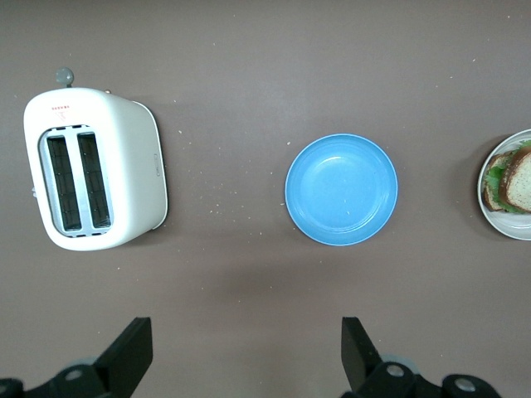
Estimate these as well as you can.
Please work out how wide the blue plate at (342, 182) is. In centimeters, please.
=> 19.6 cm
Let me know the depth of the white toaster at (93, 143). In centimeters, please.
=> 45.5 cm
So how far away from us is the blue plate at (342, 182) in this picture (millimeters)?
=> 581 mm
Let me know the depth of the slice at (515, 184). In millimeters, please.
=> 512 mm
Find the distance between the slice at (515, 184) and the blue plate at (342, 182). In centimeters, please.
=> 27.3 cm
